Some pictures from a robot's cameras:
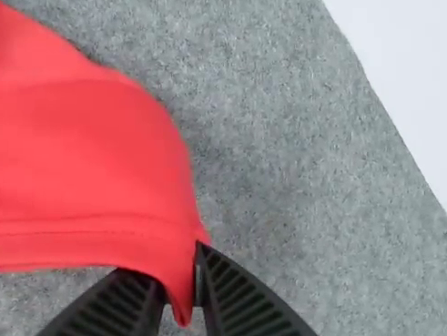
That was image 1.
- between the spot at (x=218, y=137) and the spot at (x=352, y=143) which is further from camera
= spot at (x=352, y=143)
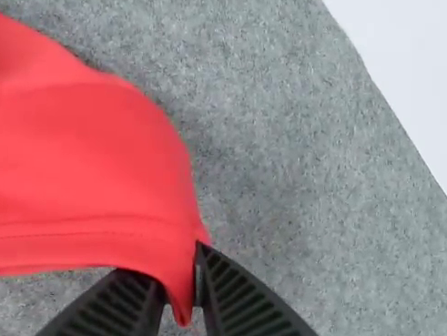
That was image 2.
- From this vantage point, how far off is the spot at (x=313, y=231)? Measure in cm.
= 33.3
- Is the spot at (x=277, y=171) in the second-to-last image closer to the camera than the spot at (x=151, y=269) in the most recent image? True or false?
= False
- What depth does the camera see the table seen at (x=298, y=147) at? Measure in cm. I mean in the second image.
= 32.4
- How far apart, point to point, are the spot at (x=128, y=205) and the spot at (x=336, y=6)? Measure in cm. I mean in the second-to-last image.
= 26.7
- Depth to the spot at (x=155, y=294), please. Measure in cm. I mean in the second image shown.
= 11.1
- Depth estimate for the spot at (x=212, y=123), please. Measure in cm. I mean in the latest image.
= 28.9
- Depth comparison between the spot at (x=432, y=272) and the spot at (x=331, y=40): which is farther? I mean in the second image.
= spot at (x=432, y=272)
